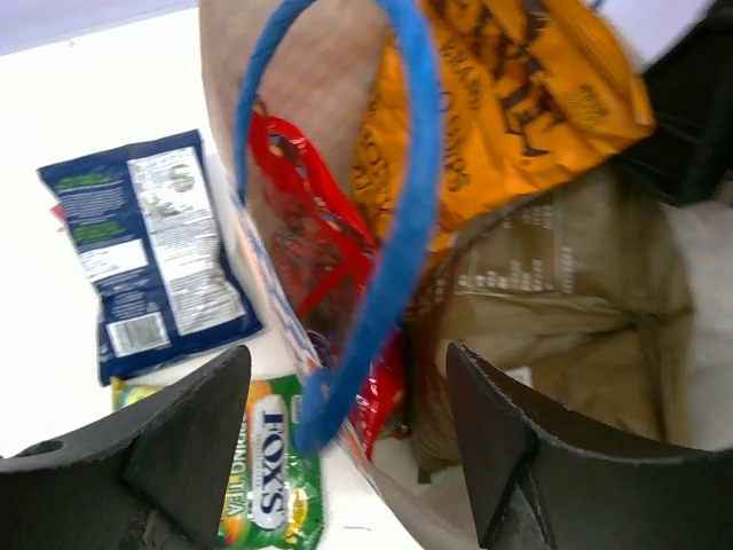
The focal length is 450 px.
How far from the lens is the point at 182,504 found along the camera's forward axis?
0.299 feet

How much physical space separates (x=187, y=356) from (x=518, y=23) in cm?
33.4

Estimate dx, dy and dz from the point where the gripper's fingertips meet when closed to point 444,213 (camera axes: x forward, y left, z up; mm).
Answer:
(103, -48, 61)

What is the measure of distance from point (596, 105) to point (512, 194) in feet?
0.17

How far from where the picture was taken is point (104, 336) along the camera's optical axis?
0.35m

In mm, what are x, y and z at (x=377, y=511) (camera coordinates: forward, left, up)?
(367, -3, -193)

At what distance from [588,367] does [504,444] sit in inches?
5.72

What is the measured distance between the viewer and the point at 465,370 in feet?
0.40

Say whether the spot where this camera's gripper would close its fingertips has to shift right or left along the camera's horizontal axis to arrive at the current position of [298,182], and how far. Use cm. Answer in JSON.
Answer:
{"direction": "left", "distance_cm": 3.6}

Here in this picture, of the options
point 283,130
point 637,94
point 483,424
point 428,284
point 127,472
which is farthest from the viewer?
point 428,284

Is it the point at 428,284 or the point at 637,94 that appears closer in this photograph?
the point at 637,94

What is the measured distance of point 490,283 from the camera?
0.25 m

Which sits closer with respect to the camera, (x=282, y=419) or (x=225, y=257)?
(x=282, y=419)

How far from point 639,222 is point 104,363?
387 millimetres

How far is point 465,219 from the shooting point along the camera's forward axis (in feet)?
0.80

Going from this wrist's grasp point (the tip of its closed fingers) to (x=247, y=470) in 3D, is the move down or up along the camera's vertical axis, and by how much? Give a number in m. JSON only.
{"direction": "down", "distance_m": 0.120}

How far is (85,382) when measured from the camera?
356 millimetres

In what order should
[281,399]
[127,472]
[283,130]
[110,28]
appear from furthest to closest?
1. [110,28]
2. [281,399]
3. [283,130]
4. [127,472]

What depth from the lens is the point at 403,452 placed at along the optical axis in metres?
0.38

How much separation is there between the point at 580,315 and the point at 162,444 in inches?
8.34

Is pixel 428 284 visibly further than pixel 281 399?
No

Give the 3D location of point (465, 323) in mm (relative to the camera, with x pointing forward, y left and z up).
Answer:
(247, -51, -25)

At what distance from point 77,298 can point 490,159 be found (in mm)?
356

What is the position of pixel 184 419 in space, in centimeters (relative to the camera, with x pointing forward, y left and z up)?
(9.3, 4.0, -3.0)

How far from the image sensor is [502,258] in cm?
24.6

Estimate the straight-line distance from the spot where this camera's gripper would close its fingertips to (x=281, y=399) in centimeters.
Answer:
24.0

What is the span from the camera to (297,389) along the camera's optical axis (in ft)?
1.24
